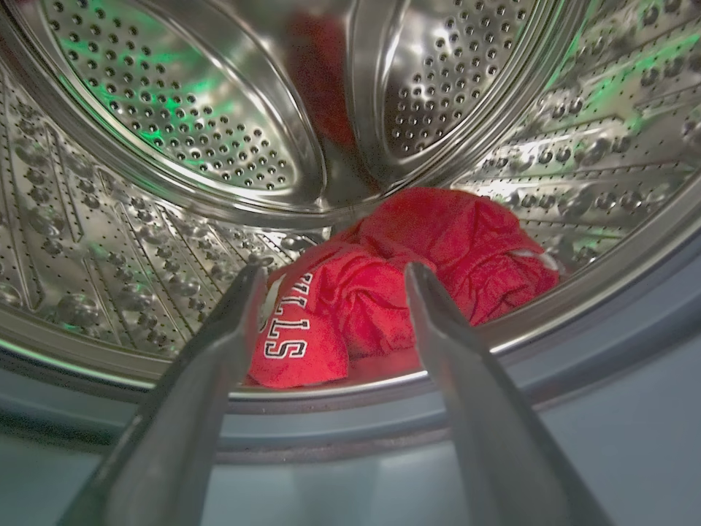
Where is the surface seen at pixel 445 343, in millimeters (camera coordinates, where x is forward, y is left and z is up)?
(78, -21, -17)

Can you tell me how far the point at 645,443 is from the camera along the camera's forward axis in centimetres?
12.0

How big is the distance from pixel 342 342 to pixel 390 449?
0.058 metres

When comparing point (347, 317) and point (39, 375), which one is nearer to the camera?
point (39, 375)

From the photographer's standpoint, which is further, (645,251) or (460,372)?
(645,251)

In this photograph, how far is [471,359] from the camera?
0.239 ft

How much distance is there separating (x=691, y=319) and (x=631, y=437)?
0.157 ft

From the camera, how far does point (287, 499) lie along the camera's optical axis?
0.148 m

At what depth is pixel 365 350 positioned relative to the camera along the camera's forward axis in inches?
8.07

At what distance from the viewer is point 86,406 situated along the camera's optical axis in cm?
14.7

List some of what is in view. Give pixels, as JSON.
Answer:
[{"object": "steel drum", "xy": [168, 110]}]

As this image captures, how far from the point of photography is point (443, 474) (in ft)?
0.491

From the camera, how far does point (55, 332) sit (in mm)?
155

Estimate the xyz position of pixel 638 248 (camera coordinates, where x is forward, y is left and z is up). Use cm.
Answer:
(16.0, -13.0, 0.6)

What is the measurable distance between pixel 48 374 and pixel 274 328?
101 millimetres

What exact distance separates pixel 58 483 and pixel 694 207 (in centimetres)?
26.3

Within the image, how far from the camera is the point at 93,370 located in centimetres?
15.6

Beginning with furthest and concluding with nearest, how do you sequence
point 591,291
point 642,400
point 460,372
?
point 591,291, point 642,400, point 460,372
